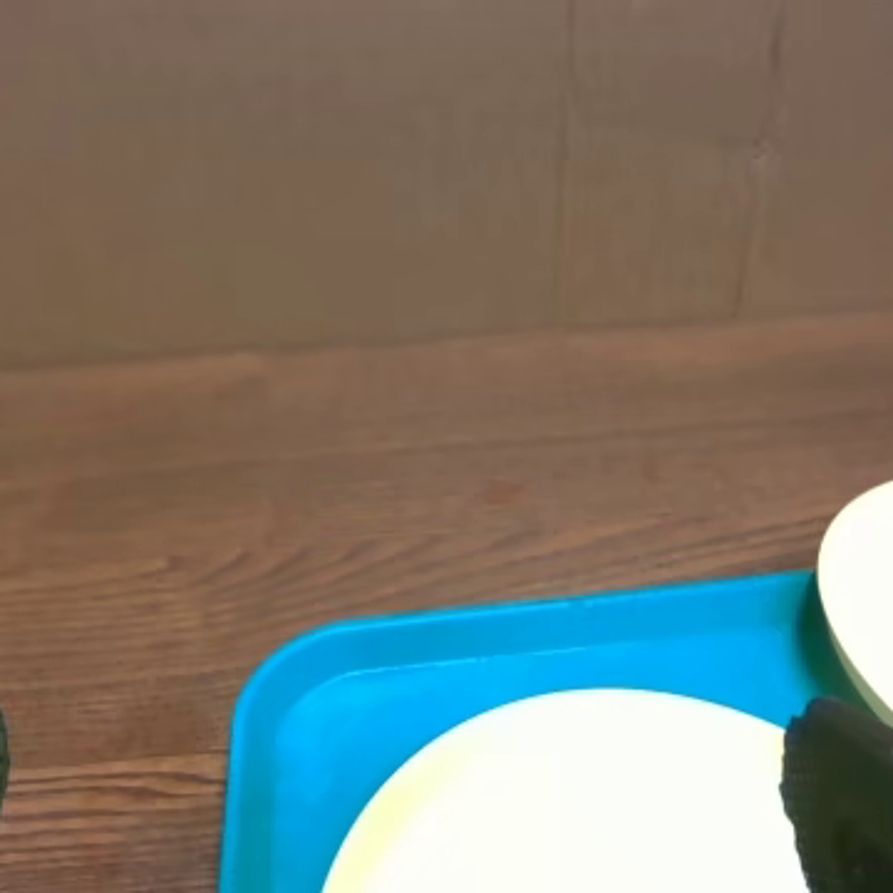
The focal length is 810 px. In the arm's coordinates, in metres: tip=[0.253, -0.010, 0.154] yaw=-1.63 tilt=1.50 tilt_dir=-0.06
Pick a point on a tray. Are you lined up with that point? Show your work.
Tray: pixel (363, 690)
Spot straight below the gripper: below the picture
Offset right in the picture ≈ -0.019 m
Offset up in the picture ≈ 0.161 m
Picture right, in the arm's axes = (cos(yaw), sin(yaw)) = (cos(-1.63), sin(-1.63)) = (-0.059, -0.998)
Picture up, in the arm's axes = (-sin(yaw), cos(yaw)) = (0.998, -0.059)
Move = offset right × picture right + offset up × picture up = -0.019 × (-0.059, -0.998) + 0.161 × (0.998, -0.059) = (0.162, 0.009) m
Target = tip + move = (0.253, -0.010) + (0.162, 0.009) = (0.415, -0.001) m
Length of the move = √(0.162² + 0.009²) = 0.162 m
Lined up (within 0.02 m)? 0.162 ≥ 0.02, so no
